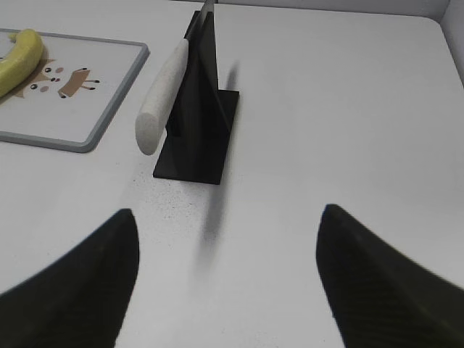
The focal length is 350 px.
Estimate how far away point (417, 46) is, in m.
0.55
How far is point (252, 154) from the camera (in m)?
0.43
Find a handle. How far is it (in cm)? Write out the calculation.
Pixel: (160, 93)
Opposite edges: (149, 90), (174, 100)
Size in the image = √((174 − 149)² + (100 − 90)²) = 27 px
Real size ≈ 2.1 cm
Depth = focal length × real size ÷ size in the image = 350 × 2.1 ÷ 27 = 27.2 cm
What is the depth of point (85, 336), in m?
0.08
